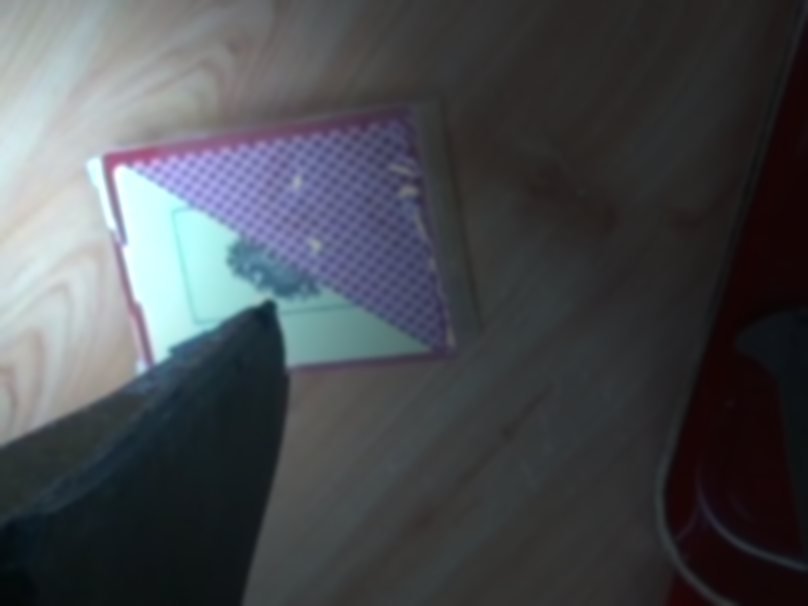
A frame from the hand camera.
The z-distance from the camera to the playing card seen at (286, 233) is 28.0 cm.
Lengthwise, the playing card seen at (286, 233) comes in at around 9.3 cm.
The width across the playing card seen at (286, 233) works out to 6.4 cm.
